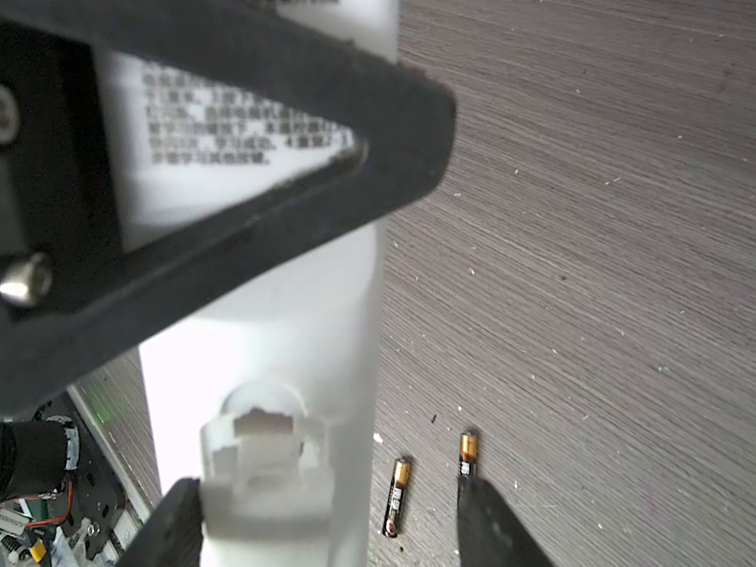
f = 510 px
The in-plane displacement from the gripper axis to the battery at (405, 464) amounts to 48 mm right and 204 mm down.
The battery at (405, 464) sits 269 mm from the gripper's fingertips.
